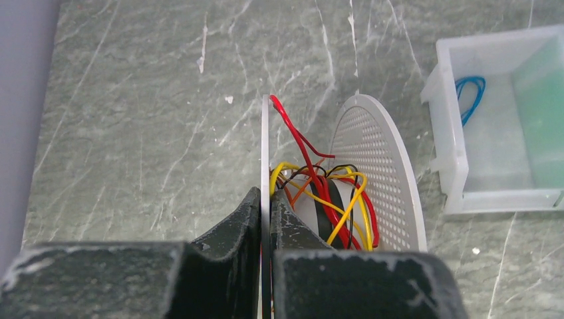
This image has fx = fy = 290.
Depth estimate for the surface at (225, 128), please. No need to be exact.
about 41 centimetres

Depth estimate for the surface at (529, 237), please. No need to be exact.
about 32 centimetres

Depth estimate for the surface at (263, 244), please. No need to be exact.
about 11 centimetres

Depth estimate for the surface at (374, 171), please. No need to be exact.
about 16 centimetres

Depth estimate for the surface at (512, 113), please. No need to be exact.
about 34 centimetres

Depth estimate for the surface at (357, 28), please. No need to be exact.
about 40 centimetres

